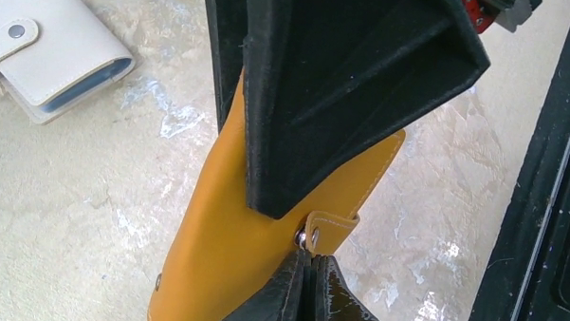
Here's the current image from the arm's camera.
Operator: Tell me how far the end effector's fingertips are from the white wallet. I need it in cm.
Robot: 25.5 cm.
